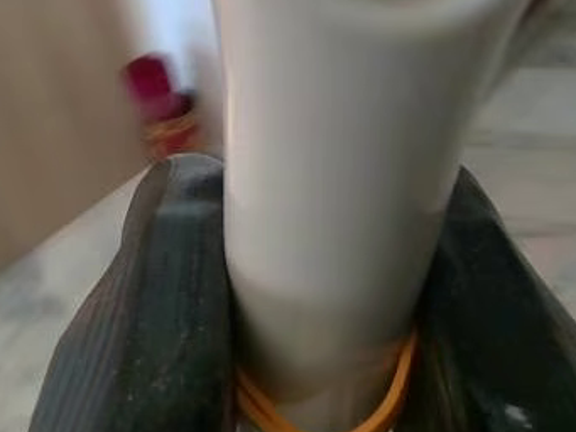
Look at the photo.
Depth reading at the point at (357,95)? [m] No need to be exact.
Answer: 0.08
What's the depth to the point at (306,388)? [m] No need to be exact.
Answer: 0.07
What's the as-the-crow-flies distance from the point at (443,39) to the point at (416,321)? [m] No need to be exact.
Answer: 0.03
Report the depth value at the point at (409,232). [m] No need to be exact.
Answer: 0.06
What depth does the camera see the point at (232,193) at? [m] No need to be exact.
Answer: 0.06
